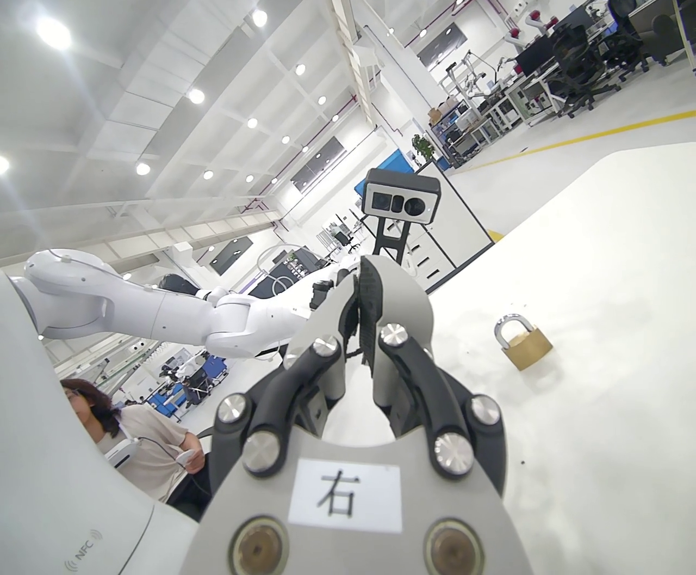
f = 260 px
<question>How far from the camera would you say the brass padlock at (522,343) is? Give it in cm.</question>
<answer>It's about 27.7 cm away.</answer>
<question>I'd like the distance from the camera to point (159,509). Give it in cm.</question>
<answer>Somewhere near 28.2 cm.</answer>
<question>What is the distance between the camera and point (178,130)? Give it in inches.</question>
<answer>139.1 in from the camera.</answer>
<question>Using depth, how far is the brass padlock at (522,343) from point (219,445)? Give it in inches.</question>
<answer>Looks like 11.9 in.</answer>
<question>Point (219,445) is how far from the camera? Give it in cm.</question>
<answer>6.4 cm from the camera.</answer>
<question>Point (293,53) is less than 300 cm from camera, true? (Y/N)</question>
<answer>N.</answer>
